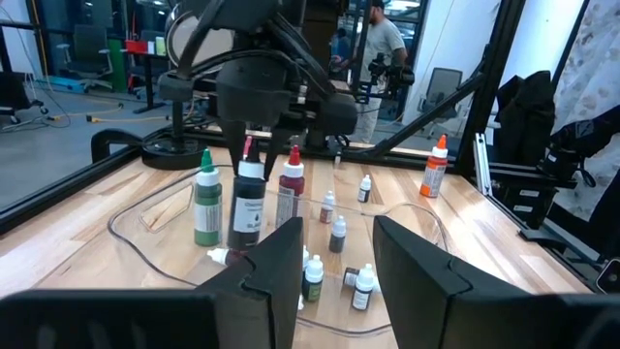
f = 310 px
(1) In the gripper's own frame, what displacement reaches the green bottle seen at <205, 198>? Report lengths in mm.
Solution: You'd move 137mm to the left, 93mm down and 242mm forward.
